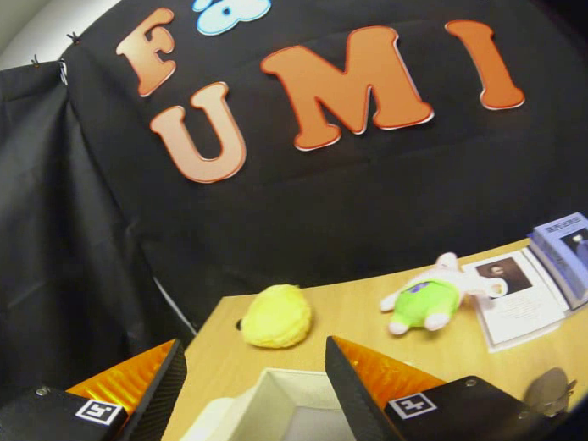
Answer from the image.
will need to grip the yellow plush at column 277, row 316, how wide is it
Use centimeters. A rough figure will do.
14
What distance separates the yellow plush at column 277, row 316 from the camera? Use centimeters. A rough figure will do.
52
